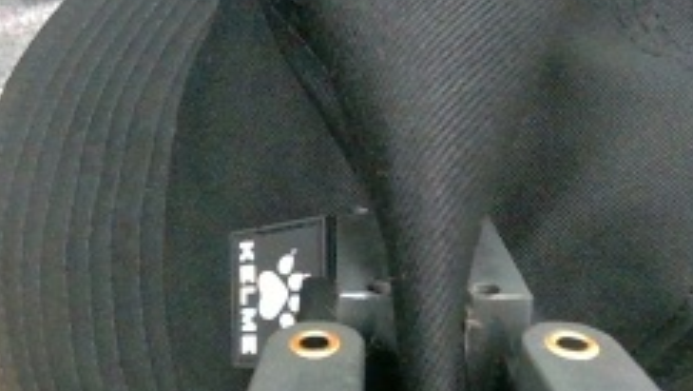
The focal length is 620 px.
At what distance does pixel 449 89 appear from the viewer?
8.4 centimetres

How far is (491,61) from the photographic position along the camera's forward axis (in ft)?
0.28

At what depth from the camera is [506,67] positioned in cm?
8.6

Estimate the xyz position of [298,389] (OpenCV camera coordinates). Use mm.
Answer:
(-5, 21, 65)

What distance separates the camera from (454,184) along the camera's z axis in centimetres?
8.3

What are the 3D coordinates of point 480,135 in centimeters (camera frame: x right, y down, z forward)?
(1.8, -0.8, 8.4)

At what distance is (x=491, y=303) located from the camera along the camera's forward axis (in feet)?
0.27

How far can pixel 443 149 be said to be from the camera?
83mm

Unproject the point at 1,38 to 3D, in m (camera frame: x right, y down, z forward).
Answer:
(-0.839, -0.382, 1.518)

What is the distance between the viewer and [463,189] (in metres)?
0.08

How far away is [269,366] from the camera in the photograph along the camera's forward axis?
2.74 inches

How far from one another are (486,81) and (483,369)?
0.04 m

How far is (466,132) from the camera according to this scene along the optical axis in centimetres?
8.4
